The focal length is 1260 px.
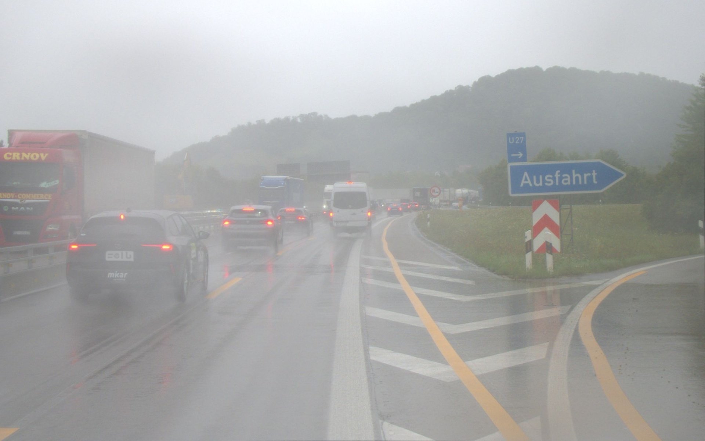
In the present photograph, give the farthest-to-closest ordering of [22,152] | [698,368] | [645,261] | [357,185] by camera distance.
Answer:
[357,185], [22,152], [645,261], [698,368]

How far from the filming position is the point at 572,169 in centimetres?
3672

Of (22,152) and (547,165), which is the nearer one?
(547,165)

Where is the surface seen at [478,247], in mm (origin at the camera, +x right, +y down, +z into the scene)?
(2934, 703, 28697)

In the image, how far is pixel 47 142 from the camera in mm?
41572

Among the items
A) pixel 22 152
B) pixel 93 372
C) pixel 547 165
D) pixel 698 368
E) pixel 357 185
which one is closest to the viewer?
pixel 93 372

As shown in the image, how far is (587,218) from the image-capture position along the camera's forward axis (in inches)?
1117

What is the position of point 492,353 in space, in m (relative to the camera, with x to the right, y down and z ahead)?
(3.23, 3.10, 28.54)

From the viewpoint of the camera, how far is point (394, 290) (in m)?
28.9

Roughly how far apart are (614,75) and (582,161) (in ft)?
29.2

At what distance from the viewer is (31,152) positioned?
40.7 m

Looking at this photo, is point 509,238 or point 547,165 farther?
point 547,165

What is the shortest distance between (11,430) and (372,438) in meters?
2.39

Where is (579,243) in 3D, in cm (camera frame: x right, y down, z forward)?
(518, 62, 2840)

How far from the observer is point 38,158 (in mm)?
40458

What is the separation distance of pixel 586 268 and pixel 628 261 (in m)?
2.59

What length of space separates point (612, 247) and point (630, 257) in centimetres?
45

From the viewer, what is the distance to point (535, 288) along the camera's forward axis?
28.5m

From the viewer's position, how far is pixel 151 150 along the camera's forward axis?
1772cm

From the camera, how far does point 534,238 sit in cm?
2854

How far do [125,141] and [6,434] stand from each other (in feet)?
32.2

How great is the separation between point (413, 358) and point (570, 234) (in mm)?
4524
